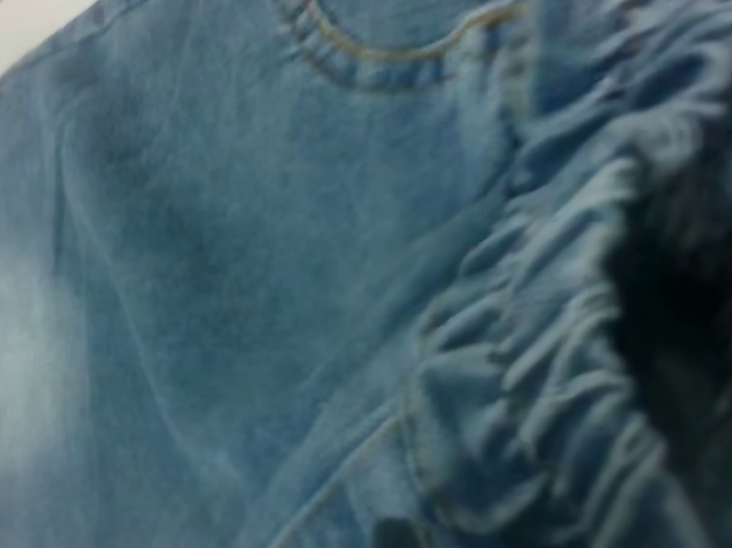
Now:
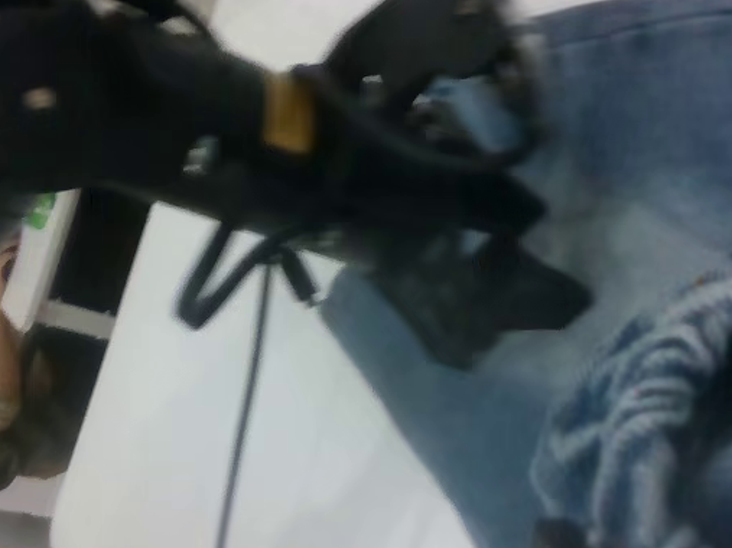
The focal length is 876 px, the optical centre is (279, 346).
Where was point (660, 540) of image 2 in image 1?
moved
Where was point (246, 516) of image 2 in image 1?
out of view
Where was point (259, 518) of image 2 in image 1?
out of view
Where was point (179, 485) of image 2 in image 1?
out of view
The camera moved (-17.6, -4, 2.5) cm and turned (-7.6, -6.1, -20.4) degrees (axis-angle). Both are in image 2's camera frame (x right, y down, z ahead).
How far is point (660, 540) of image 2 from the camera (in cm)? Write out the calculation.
In image 1: it moved, so can't triangulate
Depth by eye ≈ 11.0 cm
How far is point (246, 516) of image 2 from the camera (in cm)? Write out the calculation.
In image 1: out of view, so can't triangulate
Depth by eye ≈ 57.5 cm
